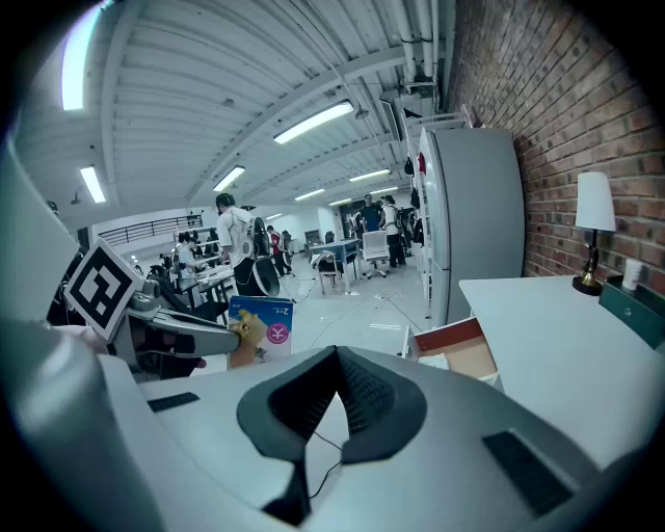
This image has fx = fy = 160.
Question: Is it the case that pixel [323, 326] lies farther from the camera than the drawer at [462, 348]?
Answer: yes

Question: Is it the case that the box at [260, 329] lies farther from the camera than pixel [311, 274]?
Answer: no

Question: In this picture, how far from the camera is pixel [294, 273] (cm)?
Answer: approximately 824 centimeters

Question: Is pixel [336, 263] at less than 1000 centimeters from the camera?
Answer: yes

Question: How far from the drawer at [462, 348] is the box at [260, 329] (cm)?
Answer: approximately 137 centimeters

